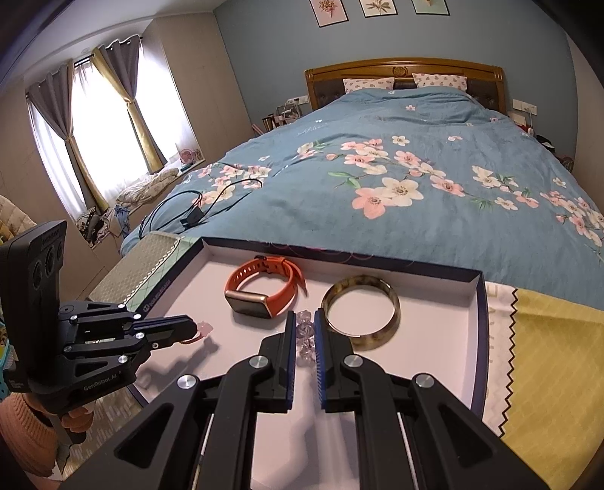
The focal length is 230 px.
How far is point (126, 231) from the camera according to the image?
159.3 cm

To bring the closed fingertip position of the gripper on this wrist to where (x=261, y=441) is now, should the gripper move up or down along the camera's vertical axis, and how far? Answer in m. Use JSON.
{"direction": "down", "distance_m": 0.084}

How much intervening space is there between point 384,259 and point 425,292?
0.146 ft

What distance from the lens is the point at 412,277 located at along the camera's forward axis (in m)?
0.170

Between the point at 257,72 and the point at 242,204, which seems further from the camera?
the point at 257,72

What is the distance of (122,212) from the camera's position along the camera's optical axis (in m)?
1.541

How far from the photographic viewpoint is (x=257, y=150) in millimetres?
1034

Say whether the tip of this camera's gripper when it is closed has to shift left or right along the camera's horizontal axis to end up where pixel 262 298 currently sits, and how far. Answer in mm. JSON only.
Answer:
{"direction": "left", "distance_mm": 33}

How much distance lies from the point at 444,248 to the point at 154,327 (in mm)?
363

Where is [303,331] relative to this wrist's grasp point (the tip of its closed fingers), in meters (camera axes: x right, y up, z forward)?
(-0.001, -0.010, 0.018)

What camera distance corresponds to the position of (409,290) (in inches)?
6.89

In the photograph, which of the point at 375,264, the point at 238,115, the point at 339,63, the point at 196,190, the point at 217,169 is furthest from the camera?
the point at 238,115

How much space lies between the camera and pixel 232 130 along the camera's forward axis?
7.572ft

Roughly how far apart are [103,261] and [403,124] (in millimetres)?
2291

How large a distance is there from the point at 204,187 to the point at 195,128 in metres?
1.694

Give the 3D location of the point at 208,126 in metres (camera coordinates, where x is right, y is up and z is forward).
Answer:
(-1.021, 1.450, 2.028)

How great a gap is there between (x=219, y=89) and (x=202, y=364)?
2.840 meters

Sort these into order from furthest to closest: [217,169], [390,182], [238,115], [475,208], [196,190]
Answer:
1. [238,115]
2. [217,169]
3. [196,190]
4. [390,182]
5. [475,208]

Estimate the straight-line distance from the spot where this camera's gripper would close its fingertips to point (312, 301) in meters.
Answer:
0.068

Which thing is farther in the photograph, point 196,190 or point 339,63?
point 339,63

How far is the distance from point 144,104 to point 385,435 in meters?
2.850

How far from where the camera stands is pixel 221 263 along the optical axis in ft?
0.886

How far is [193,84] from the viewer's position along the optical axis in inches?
66.20

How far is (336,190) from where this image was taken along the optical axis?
0.428 m

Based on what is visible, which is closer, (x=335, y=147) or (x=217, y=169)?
(x=335, y=147)

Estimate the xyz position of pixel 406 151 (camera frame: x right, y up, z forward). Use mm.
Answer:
(303, 324, 582)

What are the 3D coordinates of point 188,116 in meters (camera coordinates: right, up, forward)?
(-1.159, 1.465, 1.801)
